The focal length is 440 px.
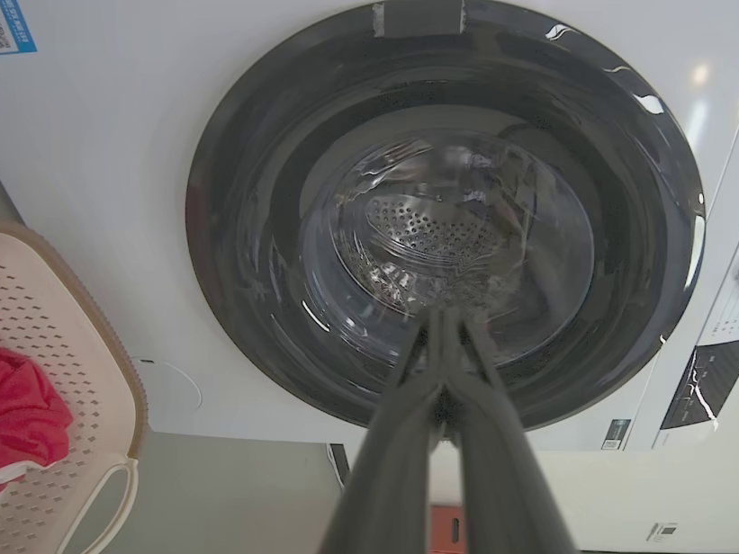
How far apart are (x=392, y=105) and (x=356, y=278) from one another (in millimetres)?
213

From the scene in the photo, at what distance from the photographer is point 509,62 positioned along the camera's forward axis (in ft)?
1.116

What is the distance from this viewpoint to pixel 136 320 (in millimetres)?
592

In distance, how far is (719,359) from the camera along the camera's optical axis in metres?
0.510

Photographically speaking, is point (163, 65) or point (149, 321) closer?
point (163, 65)

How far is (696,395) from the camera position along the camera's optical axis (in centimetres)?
54.0

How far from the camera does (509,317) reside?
1.674ft

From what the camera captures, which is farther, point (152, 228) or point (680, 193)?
point (152, 228)

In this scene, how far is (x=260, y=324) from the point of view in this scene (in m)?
0.532

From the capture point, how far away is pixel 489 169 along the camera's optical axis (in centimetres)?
42.2

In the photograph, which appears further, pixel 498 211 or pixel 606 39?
pixel 498 211

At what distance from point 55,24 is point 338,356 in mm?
425

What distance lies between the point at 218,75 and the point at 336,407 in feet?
1.290

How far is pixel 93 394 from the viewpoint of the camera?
1.753 ft

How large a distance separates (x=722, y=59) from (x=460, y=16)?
0.237 m

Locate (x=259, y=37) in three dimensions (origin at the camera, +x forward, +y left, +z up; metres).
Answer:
(0.396, 0.092, 0.204)

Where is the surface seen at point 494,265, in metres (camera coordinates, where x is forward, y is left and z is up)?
(0.492, -0.142, 0.013)

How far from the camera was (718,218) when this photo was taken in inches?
16.06

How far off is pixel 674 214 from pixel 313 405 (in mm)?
471

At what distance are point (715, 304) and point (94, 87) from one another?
2.271 ft

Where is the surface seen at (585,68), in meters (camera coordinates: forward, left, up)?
(0.339, -0.175, 0.172)
